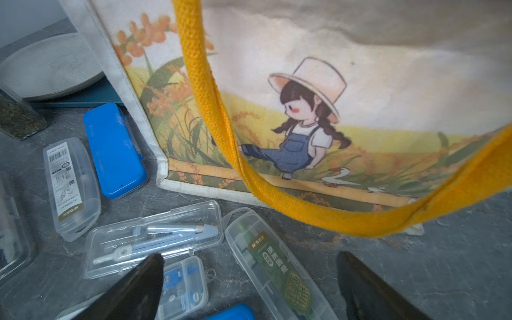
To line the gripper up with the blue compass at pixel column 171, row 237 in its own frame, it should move 3.4 inches left and 2.7 inches down.
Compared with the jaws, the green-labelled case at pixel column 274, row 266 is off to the right.
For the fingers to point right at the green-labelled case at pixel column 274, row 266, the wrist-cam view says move down.
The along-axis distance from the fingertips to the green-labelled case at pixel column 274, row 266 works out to 1.9 inches.
